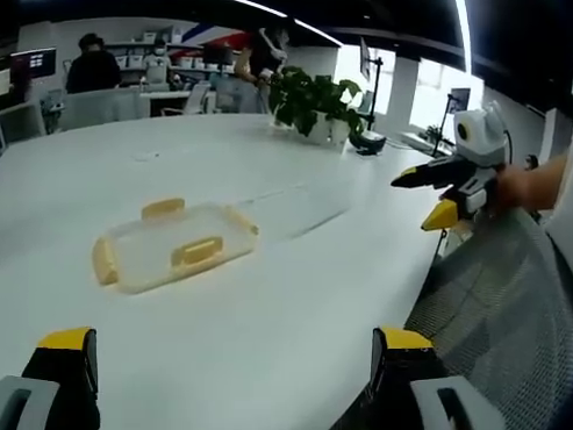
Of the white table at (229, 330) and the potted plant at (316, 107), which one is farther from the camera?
the potted plant
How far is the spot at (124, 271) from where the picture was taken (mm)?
213 millimeters
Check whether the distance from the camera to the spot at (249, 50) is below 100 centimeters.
no
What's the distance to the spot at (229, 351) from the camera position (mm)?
177 millimeters
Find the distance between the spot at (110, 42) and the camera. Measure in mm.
2812 millimeters
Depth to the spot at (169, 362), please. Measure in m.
0.152 meters
